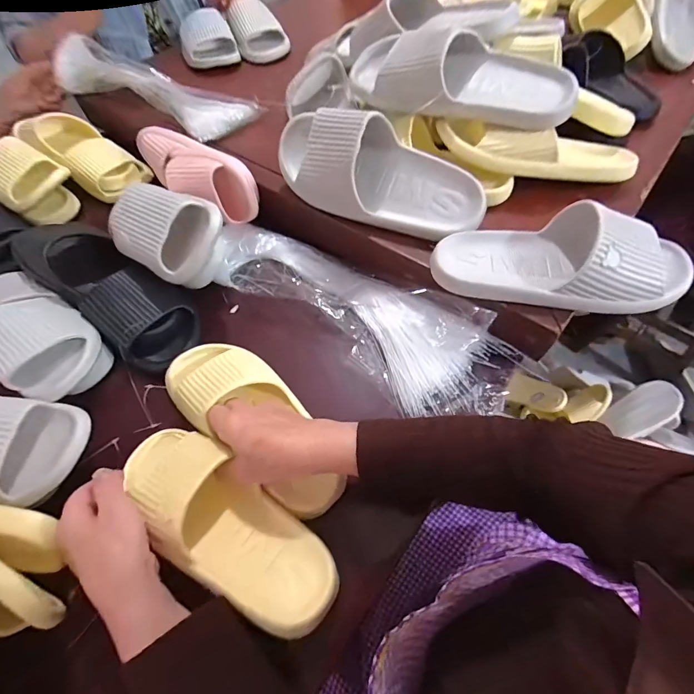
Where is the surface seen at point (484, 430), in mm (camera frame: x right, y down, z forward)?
(116, 70, 318)

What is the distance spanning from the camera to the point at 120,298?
49.4 centimetres

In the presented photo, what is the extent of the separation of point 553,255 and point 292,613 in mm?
448

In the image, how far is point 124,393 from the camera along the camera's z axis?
49.4 cm

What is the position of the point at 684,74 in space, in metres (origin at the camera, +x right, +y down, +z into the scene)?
(0.595, -0.481, 0.666)

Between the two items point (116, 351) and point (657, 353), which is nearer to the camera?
point (116, 351)

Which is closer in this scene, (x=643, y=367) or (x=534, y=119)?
(x=534, y=119)

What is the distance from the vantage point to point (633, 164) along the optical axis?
498 mm

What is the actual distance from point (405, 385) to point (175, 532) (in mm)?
275

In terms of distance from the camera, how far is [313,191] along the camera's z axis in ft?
1.625

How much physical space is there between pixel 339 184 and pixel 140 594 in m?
0.455

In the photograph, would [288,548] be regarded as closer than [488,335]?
Yes

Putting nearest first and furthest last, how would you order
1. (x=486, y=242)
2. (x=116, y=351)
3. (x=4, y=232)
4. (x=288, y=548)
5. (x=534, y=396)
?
(x=288, y=548), (x=486, y=242), (x=116, y=351), (x=4, y=232), (x=534, y=396)

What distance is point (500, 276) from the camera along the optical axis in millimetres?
427

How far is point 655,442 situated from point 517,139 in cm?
99.0

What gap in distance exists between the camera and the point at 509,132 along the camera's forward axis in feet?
1.577

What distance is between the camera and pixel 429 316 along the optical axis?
47.4 cm

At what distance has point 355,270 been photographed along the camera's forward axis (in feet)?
1.745

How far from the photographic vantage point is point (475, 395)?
1.450 ft

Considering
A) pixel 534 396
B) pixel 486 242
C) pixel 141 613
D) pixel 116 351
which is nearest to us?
pixel 141 613

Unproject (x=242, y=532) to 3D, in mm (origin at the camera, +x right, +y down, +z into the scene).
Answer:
(-99, 175, 357)

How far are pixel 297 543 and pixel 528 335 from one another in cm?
33.6

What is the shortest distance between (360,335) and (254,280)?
0.170m
